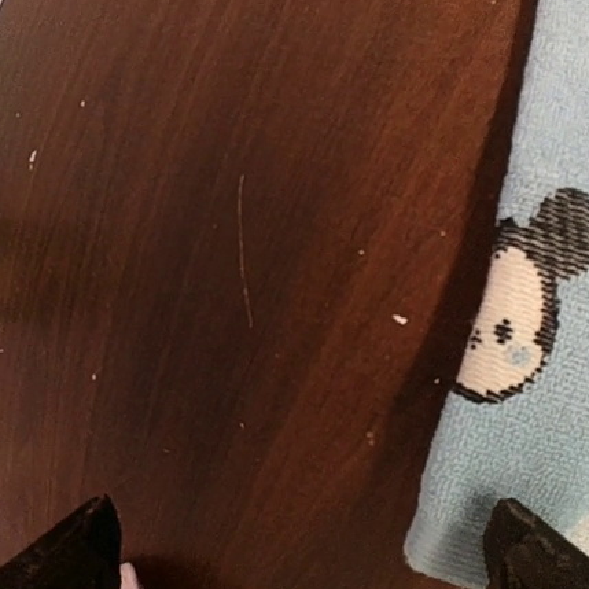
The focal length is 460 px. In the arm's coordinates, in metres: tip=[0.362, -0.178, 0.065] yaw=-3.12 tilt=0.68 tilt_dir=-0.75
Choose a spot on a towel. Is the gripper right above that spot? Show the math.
Towel: at (582, 415)
Where the gripper would land: (386, 464)
Offset right in the image: about 0.059 m
Offset up in the image: about 0.024 m
Image right, in the arm's axes = (cos(yaw), sin(yaw)) = (cos(-3.12), sin(-3.12)) = (-1.000, -0.022)
Image up, in the arm's axes = (-sin(yaw), cos(yaw)) = (0.022, -1.000)
Move = offset right * image right + offset up * image up = 0.059 * (-1.000, -0.022) + 0.024 * (0.022, -1.000) = (-0.058, -0.025) m
Target = tip + move = (0.362, -0.178) + (-0.058, -0.025) = (0.304, -0.203) m
Length of the move = sqrt((-0.058)^2 + (-0.025)^2) = 0.063 m
Lined up (within 0.02 m)? 0.063 >= 0.02, so no
